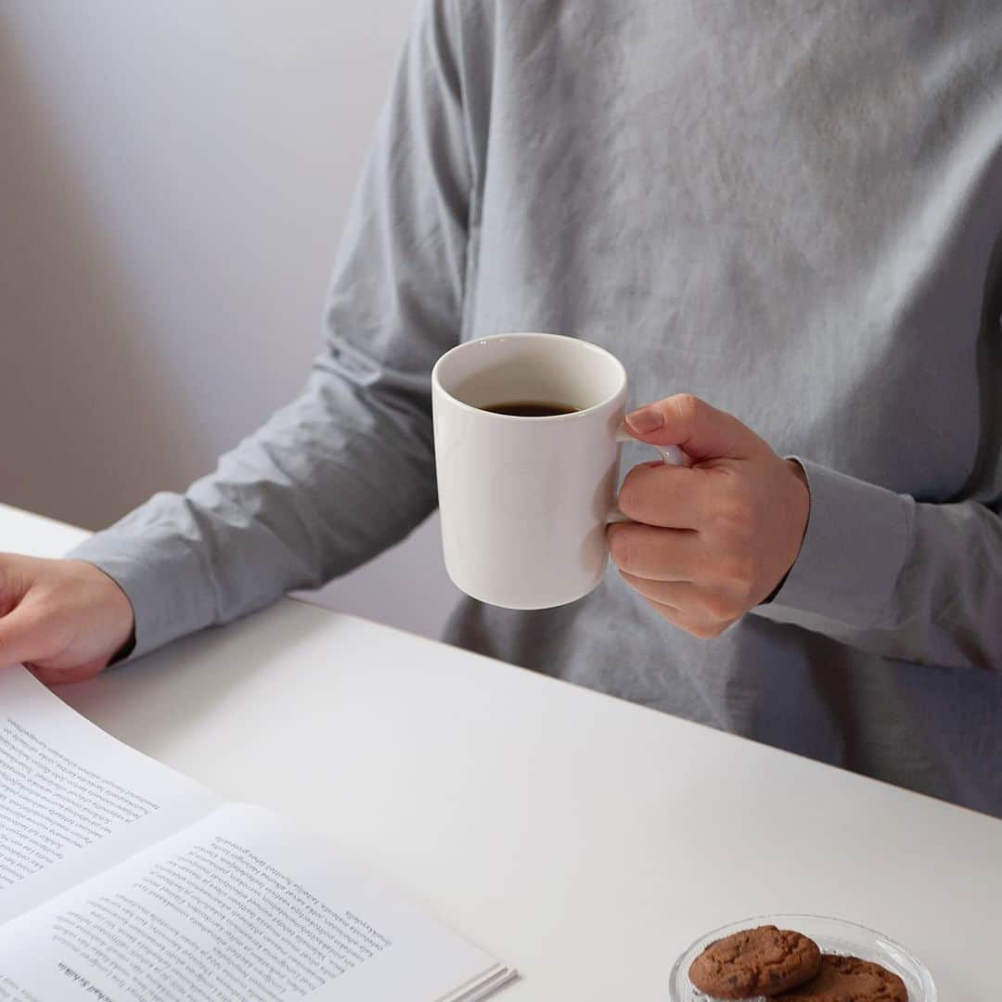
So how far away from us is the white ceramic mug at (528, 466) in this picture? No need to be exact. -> 786 mm.
